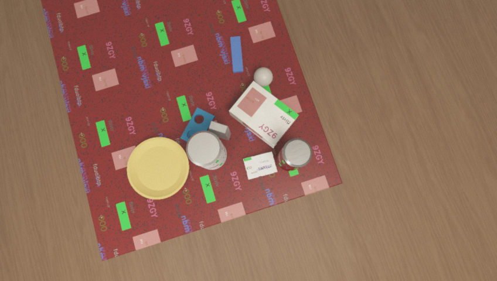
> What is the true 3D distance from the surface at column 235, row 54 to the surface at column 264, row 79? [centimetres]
10.2 centimetres
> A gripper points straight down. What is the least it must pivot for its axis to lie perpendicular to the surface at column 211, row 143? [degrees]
0°
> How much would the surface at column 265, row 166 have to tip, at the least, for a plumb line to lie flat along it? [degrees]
90°
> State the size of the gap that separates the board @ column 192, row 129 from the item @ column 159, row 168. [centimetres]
1.3 centimetres
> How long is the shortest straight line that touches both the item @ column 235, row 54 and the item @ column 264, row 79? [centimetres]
3.0 centimetres
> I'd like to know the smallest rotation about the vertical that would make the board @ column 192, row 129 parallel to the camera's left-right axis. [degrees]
63°
